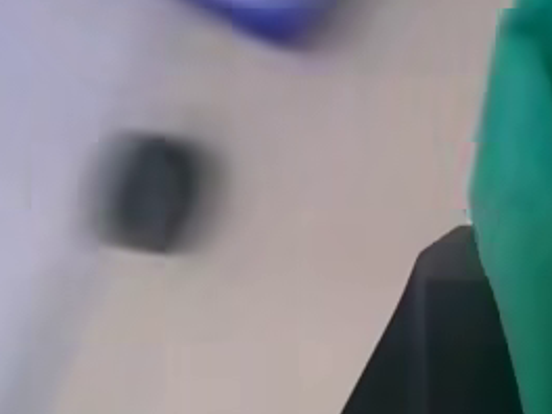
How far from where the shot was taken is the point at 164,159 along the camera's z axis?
1.411 feet

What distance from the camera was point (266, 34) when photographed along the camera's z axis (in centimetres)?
39.1

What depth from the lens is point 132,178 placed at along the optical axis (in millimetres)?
447

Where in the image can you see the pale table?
[308, 218]

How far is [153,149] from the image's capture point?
0.437 metres

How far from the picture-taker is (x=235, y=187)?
0.427 m

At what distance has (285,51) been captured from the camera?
0.419 metres

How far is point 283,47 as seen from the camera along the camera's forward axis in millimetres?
420
